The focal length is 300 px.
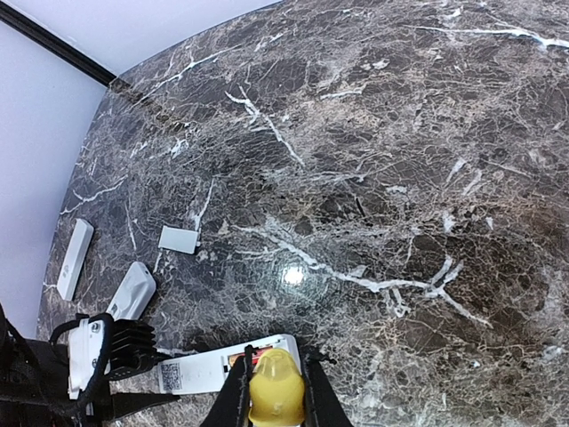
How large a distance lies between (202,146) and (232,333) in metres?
0.215

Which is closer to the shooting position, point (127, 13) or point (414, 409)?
point (414, 409)

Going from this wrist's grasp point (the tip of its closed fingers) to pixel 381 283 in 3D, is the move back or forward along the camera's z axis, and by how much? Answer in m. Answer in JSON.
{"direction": "forward", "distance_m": 0.110}

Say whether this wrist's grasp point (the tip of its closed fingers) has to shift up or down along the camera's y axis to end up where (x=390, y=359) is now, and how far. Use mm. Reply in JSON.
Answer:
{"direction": "down", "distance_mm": 48}

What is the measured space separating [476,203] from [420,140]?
0.220ft

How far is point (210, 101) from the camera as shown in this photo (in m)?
0.372

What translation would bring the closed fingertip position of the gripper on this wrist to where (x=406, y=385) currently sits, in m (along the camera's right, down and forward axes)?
(0.088, 0.064, 0.077)

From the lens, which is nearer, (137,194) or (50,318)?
(137,194)

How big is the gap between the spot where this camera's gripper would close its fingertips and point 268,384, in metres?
0.021

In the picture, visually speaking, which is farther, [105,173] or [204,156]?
[105,173]

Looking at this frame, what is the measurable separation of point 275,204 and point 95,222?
1.136 feet

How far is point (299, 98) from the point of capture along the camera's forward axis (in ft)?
0.966

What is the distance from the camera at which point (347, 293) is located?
21.4cm

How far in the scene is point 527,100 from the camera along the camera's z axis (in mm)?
175

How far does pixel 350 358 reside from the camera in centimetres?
19.7

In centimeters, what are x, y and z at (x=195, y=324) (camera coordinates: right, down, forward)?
(-7.9, 10.7, 27.6)

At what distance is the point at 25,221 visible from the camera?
51.2 centimetres

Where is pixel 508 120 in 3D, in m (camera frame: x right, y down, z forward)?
(0.181, -0.073, 0.182)

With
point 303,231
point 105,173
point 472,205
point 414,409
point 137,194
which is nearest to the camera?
point 414,409

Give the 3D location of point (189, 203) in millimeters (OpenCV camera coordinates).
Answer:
(-96, -12, 329)

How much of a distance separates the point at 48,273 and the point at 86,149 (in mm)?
286

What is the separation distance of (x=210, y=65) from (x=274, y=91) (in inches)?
6.04

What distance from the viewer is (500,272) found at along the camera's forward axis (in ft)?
0.530

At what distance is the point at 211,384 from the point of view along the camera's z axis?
22.2cm

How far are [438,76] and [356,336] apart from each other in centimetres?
22.6

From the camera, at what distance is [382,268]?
8.12 inches

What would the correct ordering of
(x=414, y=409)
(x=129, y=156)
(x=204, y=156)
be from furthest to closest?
(x=129, y=156)
(x=204, y=156)
(x=414, y=409)
